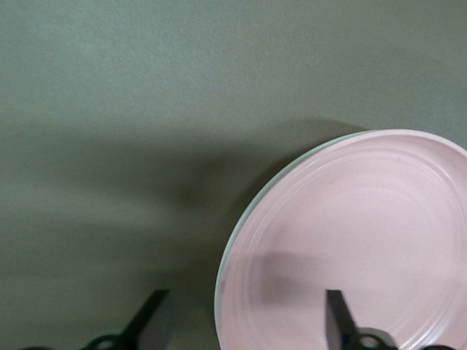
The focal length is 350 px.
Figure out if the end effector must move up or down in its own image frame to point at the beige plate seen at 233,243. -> Up from the camera's view.
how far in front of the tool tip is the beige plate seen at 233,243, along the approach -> Around 3.6 cm to go.
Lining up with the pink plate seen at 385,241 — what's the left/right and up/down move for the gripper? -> 8.9 cm right and 0.8 cm up should do it.
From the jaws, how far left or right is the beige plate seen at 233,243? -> 1.1 cm left or so.
